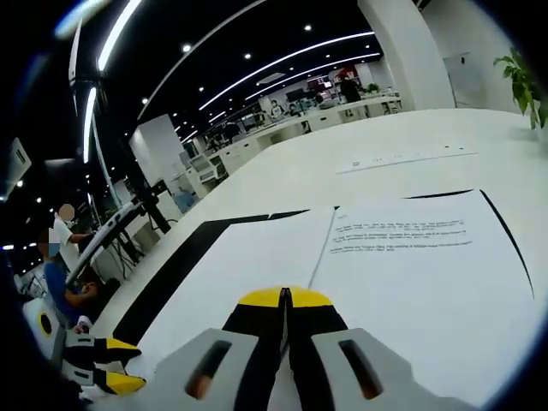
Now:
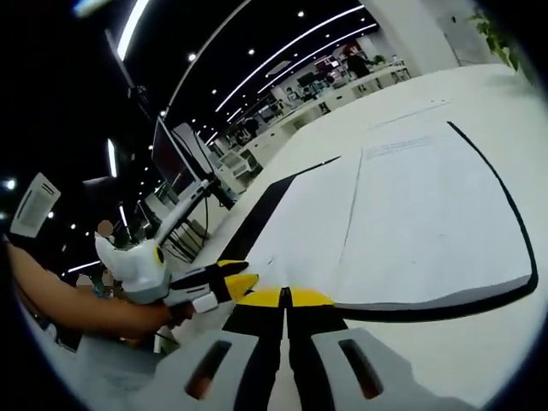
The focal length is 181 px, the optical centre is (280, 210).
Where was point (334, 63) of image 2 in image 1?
[327, 84]
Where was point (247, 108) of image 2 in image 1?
[231, 112]
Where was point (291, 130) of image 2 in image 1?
[266, 144]
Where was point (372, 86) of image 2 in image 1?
[359, 113]
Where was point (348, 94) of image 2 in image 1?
[333, 117]
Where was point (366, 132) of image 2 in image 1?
[344, 175]
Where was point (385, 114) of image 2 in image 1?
[377, 151]
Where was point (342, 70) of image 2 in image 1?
[334, 93]
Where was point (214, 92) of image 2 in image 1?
[201, 89]
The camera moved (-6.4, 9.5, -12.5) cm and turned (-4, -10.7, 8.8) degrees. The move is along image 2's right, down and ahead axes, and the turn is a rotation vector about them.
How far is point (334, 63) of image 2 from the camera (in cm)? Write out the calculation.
Same point in image 1: (327, 84)
Lens distortion: too large to triangulate
Estimated depth ~ 342.4 cm
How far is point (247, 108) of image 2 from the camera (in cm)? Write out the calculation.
Same point in image 1: (231, 112)
Lens distortion: too large to triangulate
Estimated depth ~ 516.8 cm
